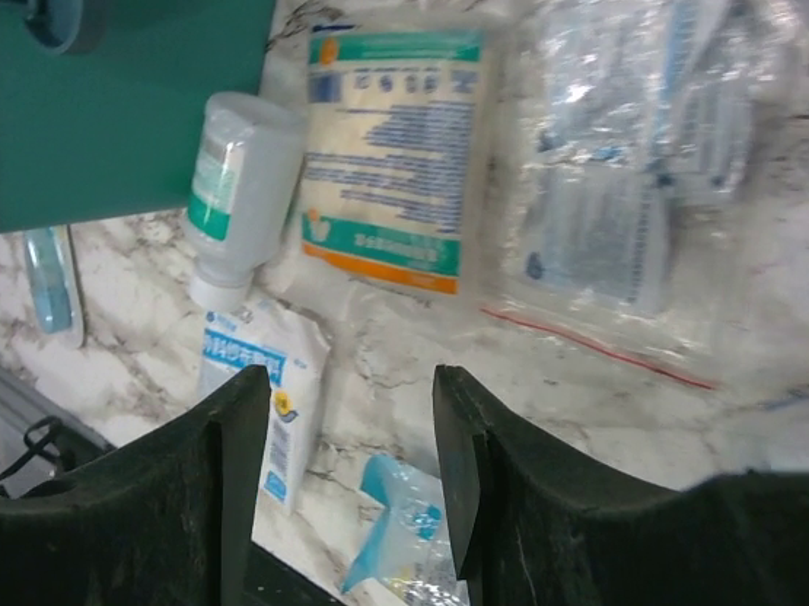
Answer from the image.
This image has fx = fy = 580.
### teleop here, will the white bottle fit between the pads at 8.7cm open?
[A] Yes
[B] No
[A] Yes

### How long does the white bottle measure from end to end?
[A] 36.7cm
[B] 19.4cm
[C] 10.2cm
[C] 10.2cm

